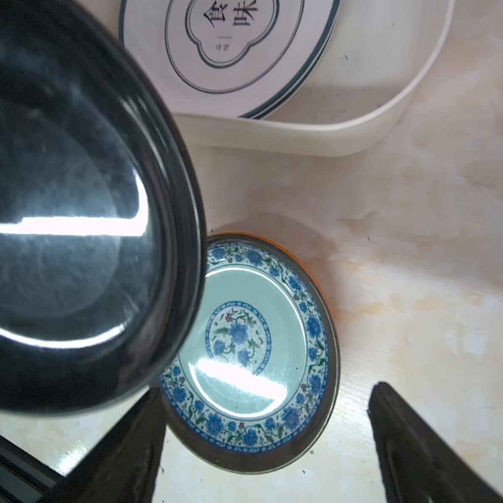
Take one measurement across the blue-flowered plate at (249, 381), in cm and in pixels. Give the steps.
True size ~ 14.8 cm
Opposite edges: (221, 467), (293, 258)
Size in the image = sqrt((293 - 221)**2 + (467 - 258)**2) = 221 px
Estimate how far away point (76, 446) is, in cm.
27.5
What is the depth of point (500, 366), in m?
0.175
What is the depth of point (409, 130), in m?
0.193
